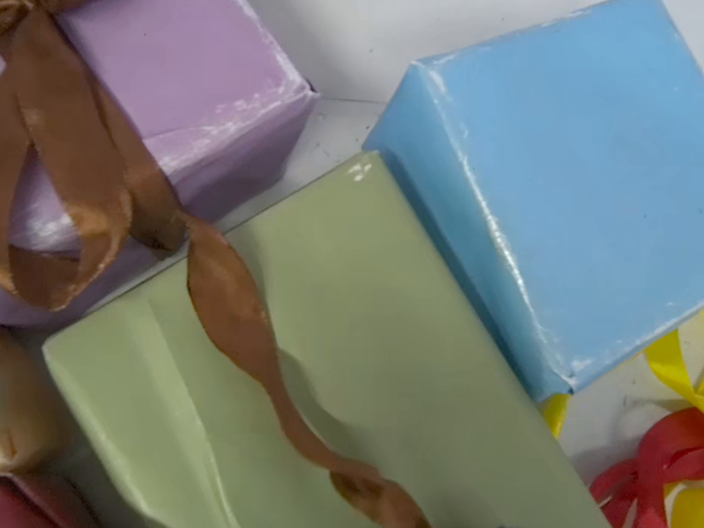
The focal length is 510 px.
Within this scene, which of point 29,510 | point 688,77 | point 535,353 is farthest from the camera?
point 688,77

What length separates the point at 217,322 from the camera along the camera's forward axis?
17.0 cm

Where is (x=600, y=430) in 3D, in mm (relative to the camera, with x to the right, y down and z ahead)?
(128, 80, 259)

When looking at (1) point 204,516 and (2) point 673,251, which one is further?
(2) point 673,251

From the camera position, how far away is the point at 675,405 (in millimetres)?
272

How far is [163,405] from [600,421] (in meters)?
0.215

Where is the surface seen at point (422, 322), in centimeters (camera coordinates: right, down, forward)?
(2.6, 2.0, 18.7)

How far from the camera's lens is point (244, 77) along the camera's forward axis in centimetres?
18.1

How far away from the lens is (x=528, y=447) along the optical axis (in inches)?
7.19

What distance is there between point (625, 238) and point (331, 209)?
11.4 centimetres

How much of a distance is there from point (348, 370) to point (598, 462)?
15.9 cm

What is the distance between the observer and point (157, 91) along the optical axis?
174mm

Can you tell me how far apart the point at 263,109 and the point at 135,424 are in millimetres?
105

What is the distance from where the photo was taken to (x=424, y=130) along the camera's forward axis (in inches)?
8.05

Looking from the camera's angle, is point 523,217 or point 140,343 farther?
point 523,217

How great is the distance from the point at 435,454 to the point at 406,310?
0.157 ft

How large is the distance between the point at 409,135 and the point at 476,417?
0.353 feet

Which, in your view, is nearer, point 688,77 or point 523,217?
point 523,217

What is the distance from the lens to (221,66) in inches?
7.11

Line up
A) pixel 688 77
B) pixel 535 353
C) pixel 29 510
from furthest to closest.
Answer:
pixel 688 77, pixel 535 353, pixel 29 510

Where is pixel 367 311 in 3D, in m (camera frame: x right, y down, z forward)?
(0.006, 0.016, 0.185)

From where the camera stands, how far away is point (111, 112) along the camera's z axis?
0.168 m

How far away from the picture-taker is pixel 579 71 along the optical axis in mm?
211
